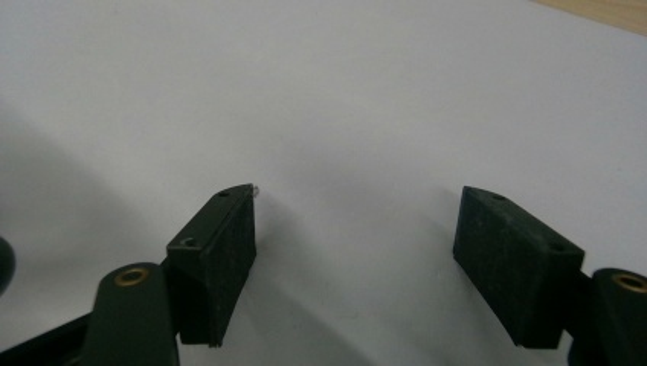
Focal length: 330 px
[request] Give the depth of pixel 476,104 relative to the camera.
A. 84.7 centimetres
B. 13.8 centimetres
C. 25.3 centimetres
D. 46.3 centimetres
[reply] B.
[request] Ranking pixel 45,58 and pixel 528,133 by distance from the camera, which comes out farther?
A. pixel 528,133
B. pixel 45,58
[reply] B.
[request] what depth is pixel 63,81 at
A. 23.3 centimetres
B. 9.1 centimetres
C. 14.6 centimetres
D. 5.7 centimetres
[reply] C.
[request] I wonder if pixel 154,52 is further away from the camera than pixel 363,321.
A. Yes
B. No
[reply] A.
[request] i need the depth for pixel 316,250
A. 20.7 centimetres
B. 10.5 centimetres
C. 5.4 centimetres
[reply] B.
